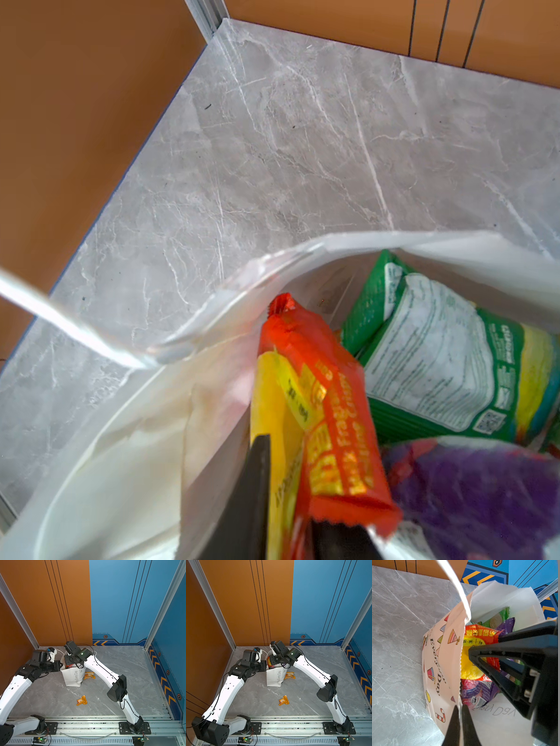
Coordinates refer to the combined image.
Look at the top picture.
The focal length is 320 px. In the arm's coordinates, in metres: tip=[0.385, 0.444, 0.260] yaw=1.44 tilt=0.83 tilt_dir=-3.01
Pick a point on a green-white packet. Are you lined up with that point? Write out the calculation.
Green-white packet: pixel (433, 363)
Going straight down, the gripper lands at: (350, 403)
Offset right in the image ~ 0.050 m
Offset up in the image ~ 0.025 m
Image right, in the arm's axes = (cos(yaw), sin(yaw)) = (cos(1.44), sin(1.44)) = (0.130, 0.991)
Image up, in the arm's axes = (-sin(yaw), cos(yaw)) = (-0.991, 0.130)
Move = offset right * image right + offset up * image up = 0.050 * (0.130, 0.991) + 0.025 * (-0.991, 0.130) = (-0.018, 0.053) m
New position = tip + move = (0.385, 0.444) + (-0.018, 0.053) = (0.367, 0.497) m
Length of the move = sqrt((-0.018)**2 + 0.053**2) = 0.056 m
Lined up (within 0.02 m)? 0.056 >= 0.02, so no
